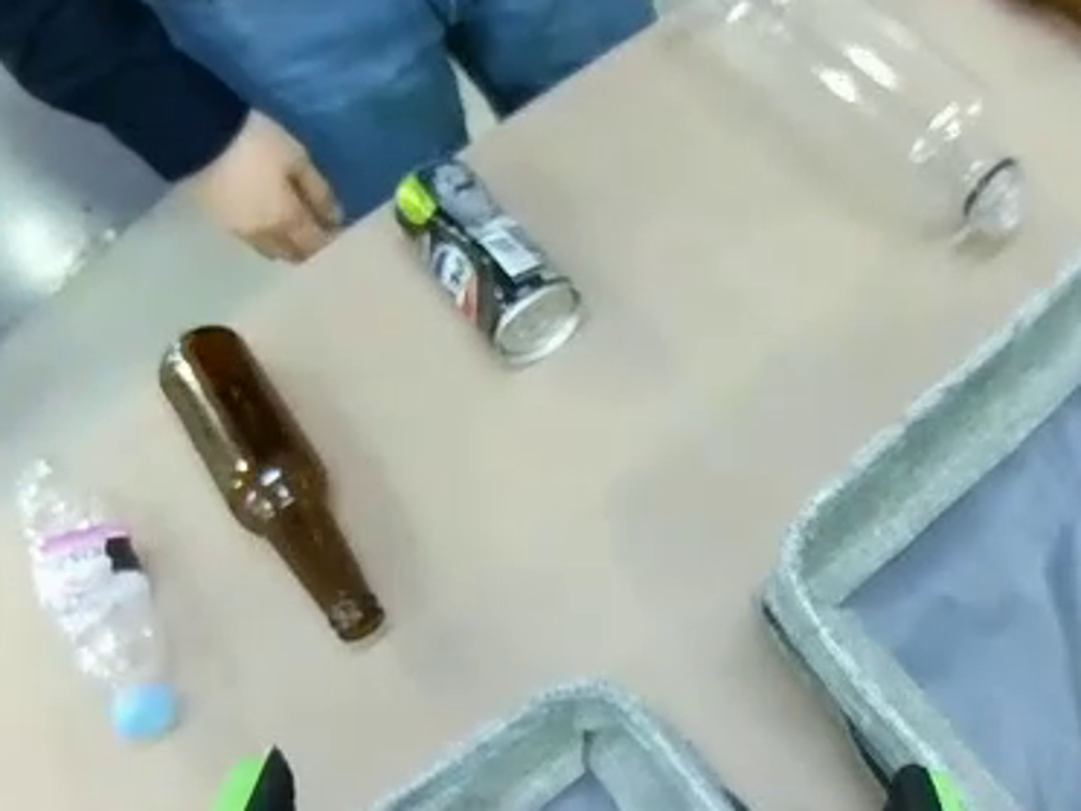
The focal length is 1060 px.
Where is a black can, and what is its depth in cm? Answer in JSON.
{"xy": [489, 265], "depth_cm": 51.5}
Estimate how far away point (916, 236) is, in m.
0.519
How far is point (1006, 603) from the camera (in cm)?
44.6
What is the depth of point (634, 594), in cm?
49.9
